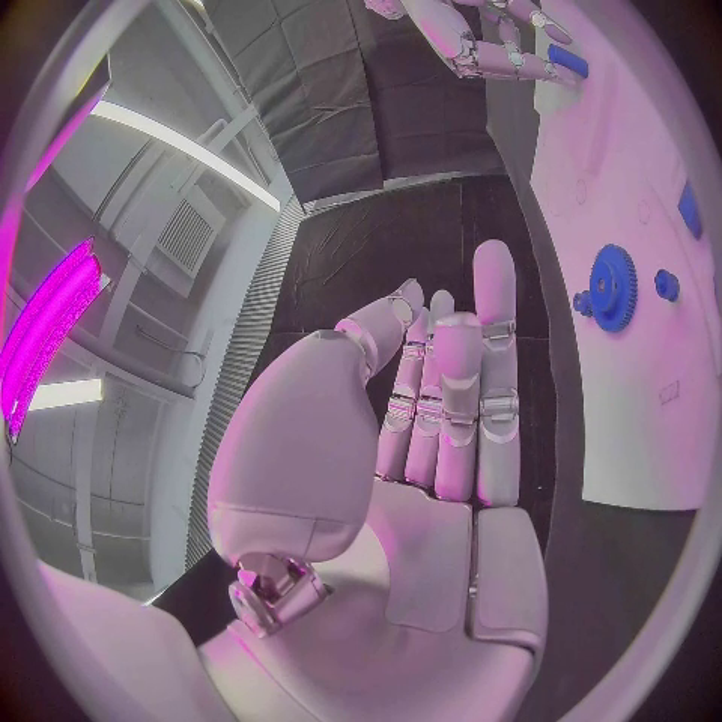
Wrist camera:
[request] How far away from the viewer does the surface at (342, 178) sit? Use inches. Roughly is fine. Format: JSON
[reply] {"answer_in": 44}
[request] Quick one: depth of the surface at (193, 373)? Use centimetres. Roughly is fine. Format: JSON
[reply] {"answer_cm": 125}
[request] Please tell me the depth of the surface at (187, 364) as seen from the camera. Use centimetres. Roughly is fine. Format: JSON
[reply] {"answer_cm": 132}
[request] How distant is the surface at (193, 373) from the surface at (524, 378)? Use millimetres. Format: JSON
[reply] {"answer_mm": 1985}
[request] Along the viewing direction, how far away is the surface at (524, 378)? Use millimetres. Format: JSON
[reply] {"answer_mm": 575}
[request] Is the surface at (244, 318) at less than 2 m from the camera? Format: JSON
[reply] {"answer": true}
